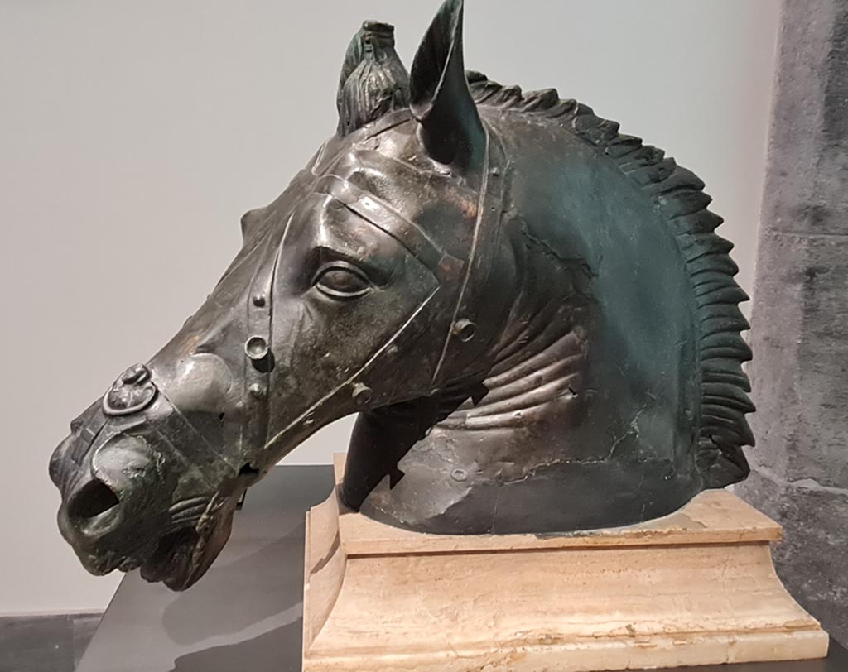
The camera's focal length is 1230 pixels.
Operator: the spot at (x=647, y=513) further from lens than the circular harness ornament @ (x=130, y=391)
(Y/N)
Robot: Y
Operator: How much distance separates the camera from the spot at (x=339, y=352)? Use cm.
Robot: Maybe 161 centimetres.
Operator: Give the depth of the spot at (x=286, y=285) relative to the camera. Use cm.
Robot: Somewhere near 161 centimetres.
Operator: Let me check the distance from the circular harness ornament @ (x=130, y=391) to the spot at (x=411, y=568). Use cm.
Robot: That's roughly 47 centimetres.
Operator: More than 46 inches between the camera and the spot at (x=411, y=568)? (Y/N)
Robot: Y
